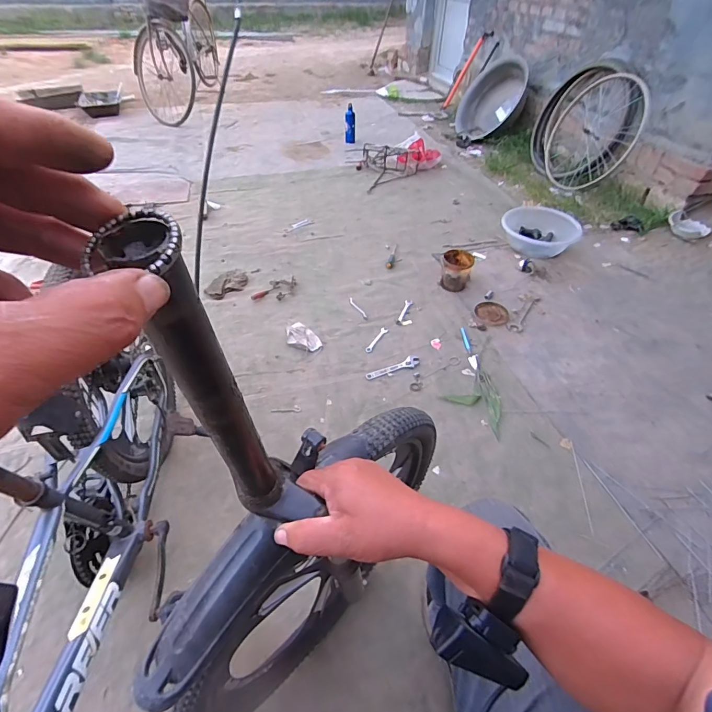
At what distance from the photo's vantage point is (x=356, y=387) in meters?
1.252

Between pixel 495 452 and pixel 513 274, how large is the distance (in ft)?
3.127

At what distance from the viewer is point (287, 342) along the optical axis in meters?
1.404

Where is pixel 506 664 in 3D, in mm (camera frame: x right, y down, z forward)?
(112, 229, 298)

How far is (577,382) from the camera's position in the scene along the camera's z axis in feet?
4.227

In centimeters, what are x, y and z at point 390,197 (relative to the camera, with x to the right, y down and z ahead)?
(19.3, -89.4, 226.6)

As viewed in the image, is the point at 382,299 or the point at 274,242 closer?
the point at 382,299

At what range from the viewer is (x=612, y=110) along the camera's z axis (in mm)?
2196

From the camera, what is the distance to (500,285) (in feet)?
5.566

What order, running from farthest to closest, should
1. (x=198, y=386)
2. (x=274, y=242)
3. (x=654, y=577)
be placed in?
(x=274, y=242)
(x=654, y=577)
(x=198, y=386)

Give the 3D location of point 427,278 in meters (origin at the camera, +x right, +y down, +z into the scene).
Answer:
(0.306, -0.333, 1.726)

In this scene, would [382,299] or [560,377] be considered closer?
[560,377]

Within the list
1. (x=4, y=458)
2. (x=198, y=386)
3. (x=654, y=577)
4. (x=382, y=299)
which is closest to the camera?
(x=198, y=386)

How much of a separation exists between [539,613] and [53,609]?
1.008m

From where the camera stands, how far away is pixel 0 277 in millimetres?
160

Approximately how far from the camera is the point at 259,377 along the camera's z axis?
131.1cm

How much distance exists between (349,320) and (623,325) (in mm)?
1017

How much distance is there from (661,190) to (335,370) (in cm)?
218.4

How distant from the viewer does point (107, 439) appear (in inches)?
29.99

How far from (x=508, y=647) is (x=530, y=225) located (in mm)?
2040

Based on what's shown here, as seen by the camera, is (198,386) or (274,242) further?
(274,242)

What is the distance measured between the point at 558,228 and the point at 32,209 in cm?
212.7

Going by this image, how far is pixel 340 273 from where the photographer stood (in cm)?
173.2
